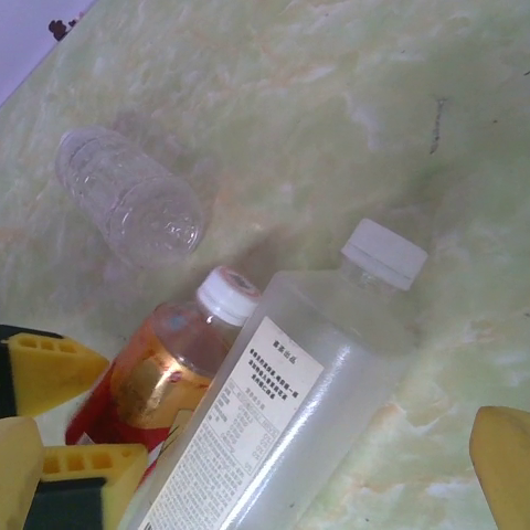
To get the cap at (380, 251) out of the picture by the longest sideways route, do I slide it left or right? Left.
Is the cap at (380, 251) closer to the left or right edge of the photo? Right.
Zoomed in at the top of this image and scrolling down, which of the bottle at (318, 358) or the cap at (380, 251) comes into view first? The cap.
